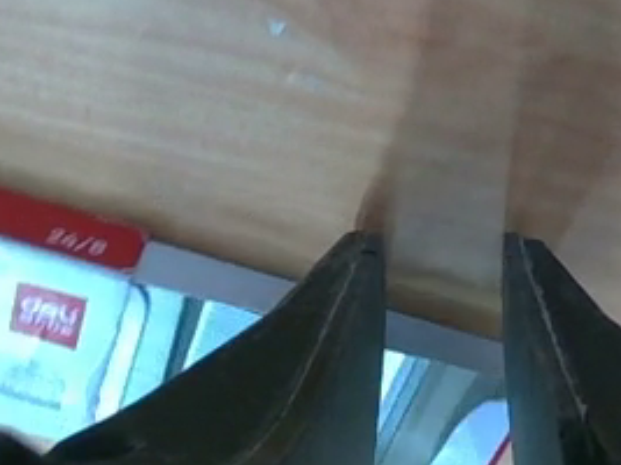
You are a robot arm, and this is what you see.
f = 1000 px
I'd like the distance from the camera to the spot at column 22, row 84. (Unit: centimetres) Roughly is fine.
14
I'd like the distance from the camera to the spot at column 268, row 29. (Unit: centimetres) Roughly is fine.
13
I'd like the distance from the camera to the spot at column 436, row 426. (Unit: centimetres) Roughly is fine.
16
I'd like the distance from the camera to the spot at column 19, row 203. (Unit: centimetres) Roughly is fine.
15
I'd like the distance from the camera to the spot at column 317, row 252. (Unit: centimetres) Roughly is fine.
15
